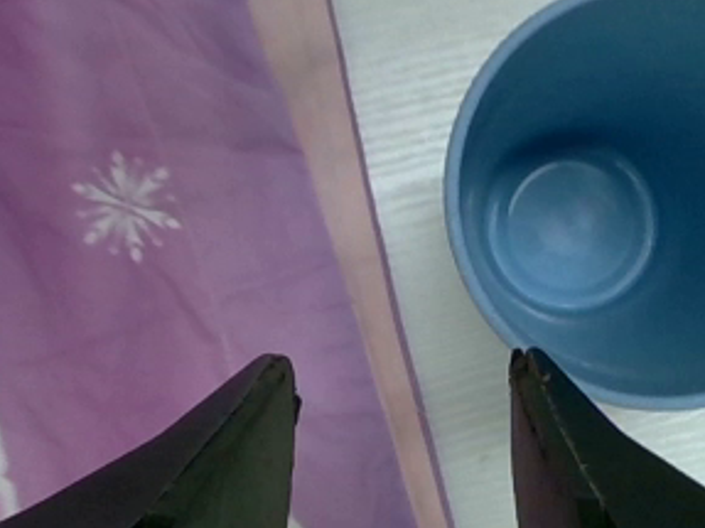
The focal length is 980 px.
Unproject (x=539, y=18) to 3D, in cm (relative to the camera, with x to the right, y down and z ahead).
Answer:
(3.8, -5.0, 19.4)

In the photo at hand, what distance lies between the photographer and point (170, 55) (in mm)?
319

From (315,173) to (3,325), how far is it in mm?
111

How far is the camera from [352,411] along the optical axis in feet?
1.031

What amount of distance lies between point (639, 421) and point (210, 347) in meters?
0.142

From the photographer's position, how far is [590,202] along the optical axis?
1.039 feet

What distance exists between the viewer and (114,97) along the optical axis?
32.0 centimetres

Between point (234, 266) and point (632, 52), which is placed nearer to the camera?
point (632, 52)

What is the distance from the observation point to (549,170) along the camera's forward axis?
318mm

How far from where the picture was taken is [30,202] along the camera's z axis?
1.055 ft

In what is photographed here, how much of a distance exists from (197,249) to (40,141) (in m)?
0.062

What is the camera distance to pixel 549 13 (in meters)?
0.194

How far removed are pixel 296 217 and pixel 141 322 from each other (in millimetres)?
60

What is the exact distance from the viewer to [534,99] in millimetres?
255

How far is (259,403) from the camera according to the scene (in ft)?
0.388

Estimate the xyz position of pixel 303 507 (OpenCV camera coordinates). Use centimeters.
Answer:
(-1.5, 7.8, 31.5)

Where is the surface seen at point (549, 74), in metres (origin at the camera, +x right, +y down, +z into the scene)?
(0.049, -0.047, 0.238)

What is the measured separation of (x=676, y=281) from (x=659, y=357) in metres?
0.063

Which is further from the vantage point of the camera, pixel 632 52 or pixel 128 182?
pixel 128 182

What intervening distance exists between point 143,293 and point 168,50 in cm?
7.9
